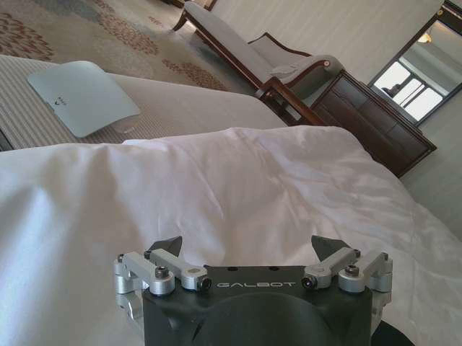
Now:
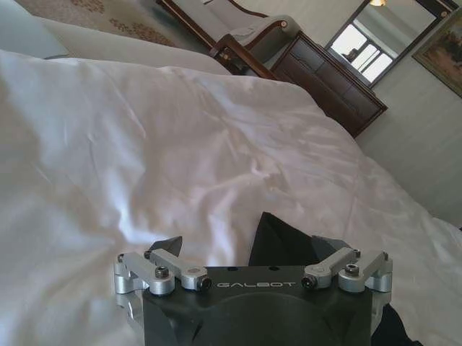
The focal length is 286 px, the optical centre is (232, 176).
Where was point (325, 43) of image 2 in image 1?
[368, 81]
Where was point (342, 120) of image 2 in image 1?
[386, 158]
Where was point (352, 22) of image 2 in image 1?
[398, 60]
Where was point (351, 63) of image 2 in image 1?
[393, 99]
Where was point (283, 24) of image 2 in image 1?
[326, 63]
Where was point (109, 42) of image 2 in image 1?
[169, 93]
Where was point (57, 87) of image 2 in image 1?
[152, 177]
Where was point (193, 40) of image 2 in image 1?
[236, 77]
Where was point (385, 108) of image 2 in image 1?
[434, 148]
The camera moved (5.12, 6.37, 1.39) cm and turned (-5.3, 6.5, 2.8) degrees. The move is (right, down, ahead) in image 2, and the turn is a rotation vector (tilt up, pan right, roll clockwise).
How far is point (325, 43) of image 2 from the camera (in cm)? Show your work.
Match in image 1: (368, 81)
Lens distortion: small
With the camera's turn undone = (368, 81) rotated by (5.3, -6.5, -2.8) degrees = (329, 50)
Parallax in y = 50 - 43 = 7 px, too small to triangulate
Depth ≈ 307.1 cm
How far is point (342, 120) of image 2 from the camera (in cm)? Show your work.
Match in image 1: (386, 158)
Lens distortion: small
With the camera's turn undone = (386, 158) rotated by (5.3, -6.5, -2.8) degrees = (346, 126)
Parallax in y = 126 - 120 = 6 px, too small to triangulate
Depth ≈ 282.5 cm
